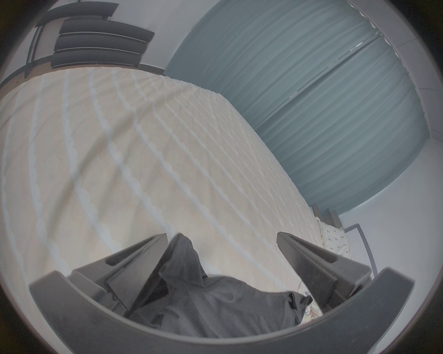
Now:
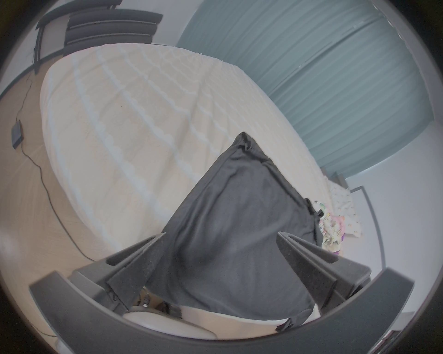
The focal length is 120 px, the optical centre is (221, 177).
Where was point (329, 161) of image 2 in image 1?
[322, 198]
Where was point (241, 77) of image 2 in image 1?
[221, 107]
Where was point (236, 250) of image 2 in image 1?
out of view
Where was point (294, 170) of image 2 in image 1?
[278, 251]
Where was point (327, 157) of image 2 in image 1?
[320, 194]
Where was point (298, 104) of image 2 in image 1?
[288, 138]
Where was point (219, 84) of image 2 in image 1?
[166, 121]
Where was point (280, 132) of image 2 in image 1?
[264, 184]
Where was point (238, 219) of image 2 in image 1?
out of view
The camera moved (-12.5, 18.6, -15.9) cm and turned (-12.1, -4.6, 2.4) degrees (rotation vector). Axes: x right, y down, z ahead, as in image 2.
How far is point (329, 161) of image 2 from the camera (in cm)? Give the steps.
Match in image 1: (322, 198)
Lens distortion: too large to triangulate
Estimated depth: about 136.0 cm
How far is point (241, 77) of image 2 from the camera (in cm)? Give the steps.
Match in image 1: (221, 107)
Lens distortion: too large to triangulate
Estimated depth: about 75.4 cm
